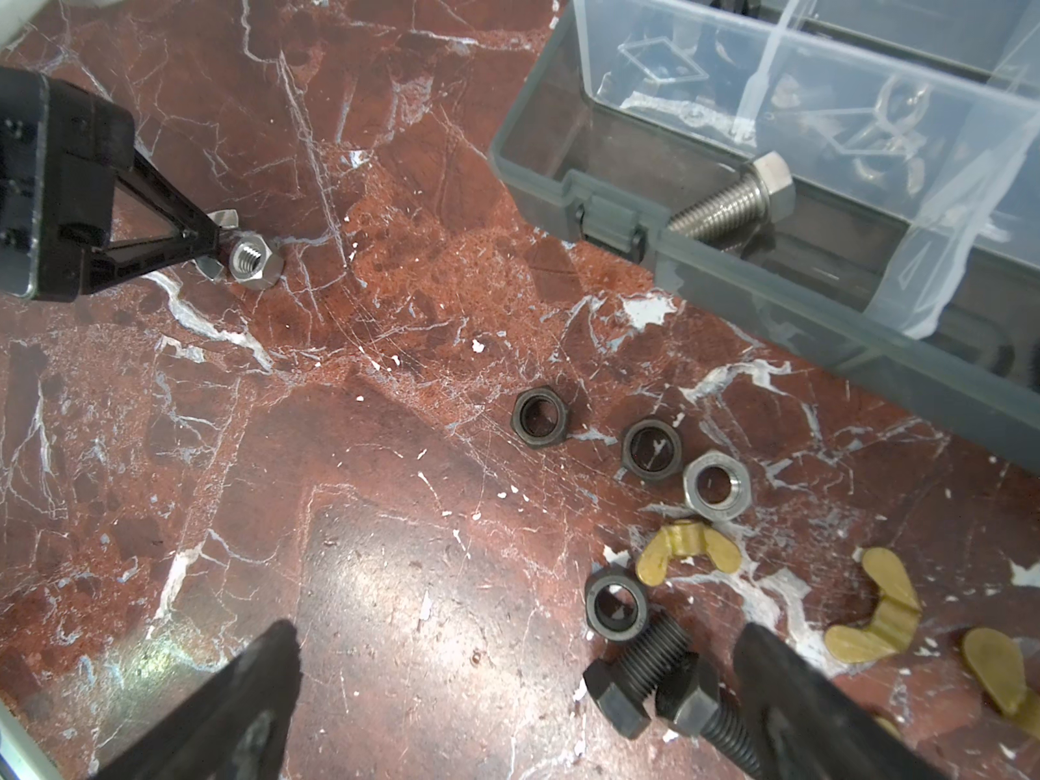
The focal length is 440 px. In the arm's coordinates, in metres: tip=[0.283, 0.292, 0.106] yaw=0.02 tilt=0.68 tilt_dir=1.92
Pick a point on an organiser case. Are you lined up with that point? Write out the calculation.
Organiser case: at (848, 324)
Spot straight below the gripper: (565, 560)
Gap right in the image ≈ 0.094 m
Gap up in the image ≈ 0.074 m
Image right, in the arm's axes = (cos(yaw), sin(yaw)) = (cos(0.02), sin(0.02)) = (1.000, 0.020)
Image up, in the arm's axes = (-sin(yaw), cos(yaw)) = (-0.020, 1.000)
Move = gap right * image right + gap up * image up = 0.094 * (1.000, 0.020) + 0.074 * (-0.020, 1.000) = (0.093, 0.076) m
Target = tip + move = (0.283, 0.292) + (0.093, 0.076) = (0.376, 0.368) m
Length of the move = sqrt(0.093^2 + 0.076^2) = 0.120 m
Lined up (within 0.02 m)? 0.120 >= 0.02, so no
